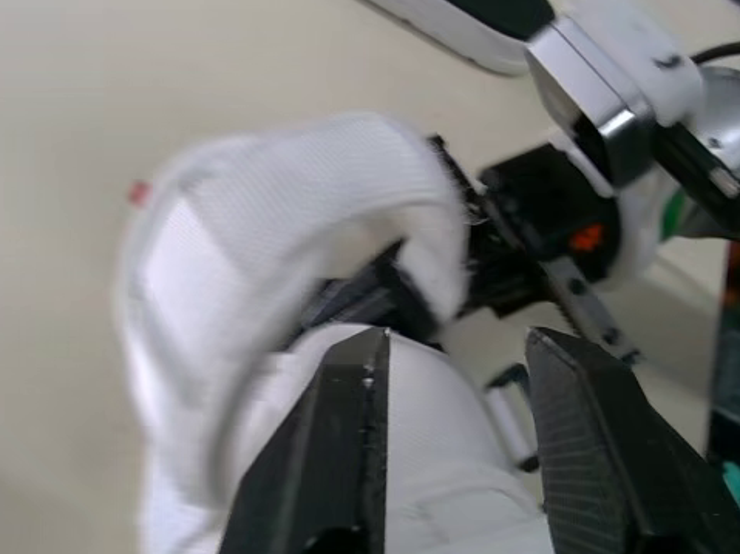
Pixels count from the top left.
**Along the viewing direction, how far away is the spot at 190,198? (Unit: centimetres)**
roughly 13.1 cm

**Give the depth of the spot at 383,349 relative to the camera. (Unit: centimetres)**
roughly 8.7 cm

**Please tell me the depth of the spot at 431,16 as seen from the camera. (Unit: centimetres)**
roughly 35.3 cm

